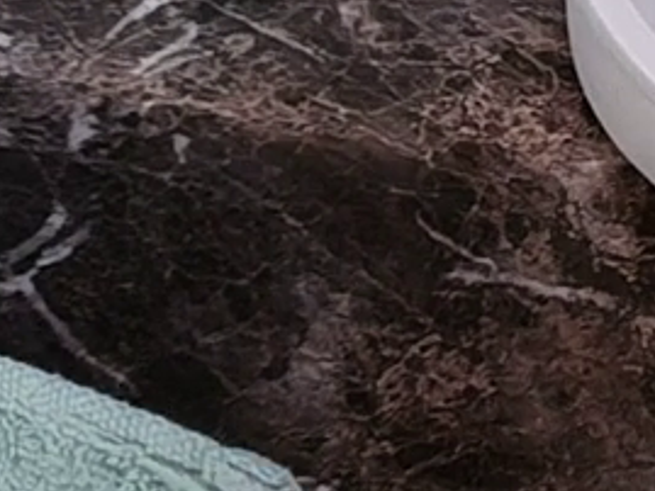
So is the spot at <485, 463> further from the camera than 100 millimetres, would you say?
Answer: Yep
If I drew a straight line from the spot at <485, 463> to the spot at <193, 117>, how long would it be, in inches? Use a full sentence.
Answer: The distance separating the spot at <485, 463> and the spot at <193, 117> is roughly 5.0 inches.
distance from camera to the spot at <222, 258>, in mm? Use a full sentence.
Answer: Relative to the camera, the spot at <222, 258> sits at a depth of 226 millimetres.
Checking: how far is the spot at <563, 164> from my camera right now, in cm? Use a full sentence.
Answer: The z-distance from the camera to the spot at <563, 164> is 23.3 centimetres.
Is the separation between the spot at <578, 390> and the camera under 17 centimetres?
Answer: Nope
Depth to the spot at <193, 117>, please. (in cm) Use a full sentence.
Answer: The estimated depth of the spot at <193, 117> from the camera is 23.7 centimetres.
